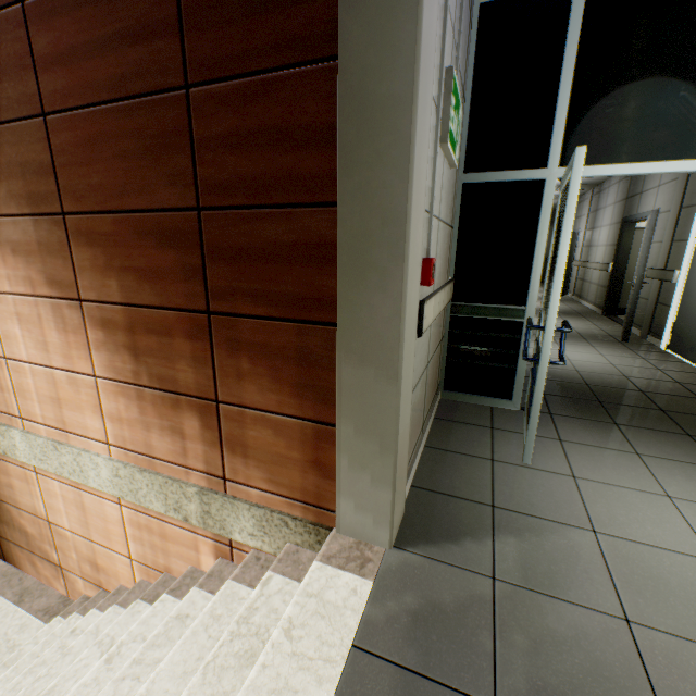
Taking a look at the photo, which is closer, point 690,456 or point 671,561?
point 671,561

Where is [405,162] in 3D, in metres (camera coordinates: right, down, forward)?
(0.21, -0.67, 1.26)

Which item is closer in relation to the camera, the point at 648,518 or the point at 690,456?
the point at 648,518

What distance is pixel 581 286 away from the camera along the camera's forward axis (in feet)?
34.4

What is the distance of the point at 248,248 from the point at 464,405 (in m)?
2.56

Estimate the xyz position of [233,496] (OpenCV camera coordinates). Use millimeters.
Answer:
(-684, 886, 2076)

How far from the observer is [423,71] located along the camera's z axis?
1235 mm

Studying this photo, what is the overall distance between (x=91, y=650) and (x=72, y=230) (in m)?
2.48

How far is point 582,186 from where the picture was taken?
10.2m

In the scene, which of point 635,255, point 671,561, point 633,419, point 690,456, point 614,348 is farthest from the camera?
point 635,255

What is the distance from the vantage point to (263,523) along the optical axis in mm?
2006

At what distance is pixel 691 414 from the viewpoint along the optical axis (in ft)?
10.5

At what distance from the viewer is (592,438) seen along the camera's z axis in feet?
9.11

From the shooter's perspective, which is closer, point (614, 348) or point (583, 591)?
point (583, 591)

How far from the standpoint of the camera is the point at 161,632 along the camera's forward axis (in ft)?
6.01

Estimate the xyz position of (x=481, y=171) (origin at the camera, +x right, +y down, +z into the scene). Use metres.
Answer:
(1.11, -1.48, 2.91)

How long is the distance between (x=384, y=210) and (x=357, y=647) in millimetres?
1644

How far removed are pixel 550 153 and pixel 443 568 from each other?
2.96m

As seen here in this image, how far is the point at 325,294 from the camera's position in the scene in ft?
5.04

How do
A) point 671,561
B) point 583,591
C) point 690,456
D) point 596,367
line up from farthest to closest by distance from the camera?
point 596,367 > point 690,456 > point 671,561 > point 583,591

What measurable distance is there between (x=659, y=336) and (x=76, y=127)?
749 centimetres

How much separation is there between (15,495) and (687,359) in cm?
789

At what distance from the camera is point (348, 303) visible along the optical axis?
58.1 inches
